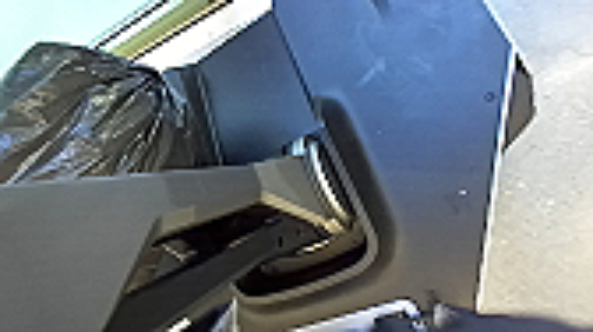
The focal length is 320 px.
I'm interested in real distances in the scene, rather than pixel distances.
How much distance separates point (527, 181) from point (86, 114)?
0.682 m

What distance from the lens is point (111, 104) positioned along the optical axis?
309 mm

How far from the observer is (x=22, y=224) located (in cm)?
11.9

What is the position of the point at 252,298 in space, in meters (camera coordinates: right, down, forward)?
(-0.057, 0.175, 0.423)

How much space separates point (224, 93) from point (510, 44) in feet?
1.356

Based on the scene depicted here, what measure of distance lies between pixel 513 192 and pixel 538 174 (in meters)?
0.055

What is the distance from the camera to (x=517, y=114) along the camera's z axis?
1.232 ft

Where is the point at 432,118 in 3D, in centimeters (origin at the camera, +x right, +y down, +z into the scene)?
(16.3, -5.8, 38.0)

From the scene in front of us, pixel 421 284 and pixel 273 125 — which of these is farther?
pixel 273 125

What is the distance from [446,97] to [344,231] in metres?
0.200

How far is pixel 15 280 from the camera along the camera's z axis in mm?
110

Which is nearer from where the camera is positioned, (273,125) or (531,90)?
(531,90)

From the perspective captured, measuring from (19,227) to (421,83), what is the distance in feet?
1.303

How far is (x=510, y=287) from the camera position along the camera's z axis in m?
0.591

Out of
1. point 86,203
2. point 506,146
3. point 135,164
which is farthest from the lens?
point 506,146

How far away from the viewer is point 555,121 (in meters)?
0.566

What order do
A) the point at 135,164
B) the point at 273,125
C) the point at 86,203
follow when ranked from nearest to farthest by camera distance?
the point at 86,203, the point at 135,164, the point at 273,125

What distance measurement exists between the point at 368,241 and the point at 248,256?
0.165 m

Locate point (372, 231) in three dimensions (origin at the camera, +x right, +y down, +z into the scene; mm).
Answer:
(88, 75, 367)

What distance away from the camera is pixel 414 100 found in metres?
0.392

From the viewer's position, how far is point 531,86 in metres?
0.367

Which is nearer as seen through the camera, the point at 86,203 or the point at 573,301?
the point at 86,203

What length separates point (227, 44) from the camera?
564mm
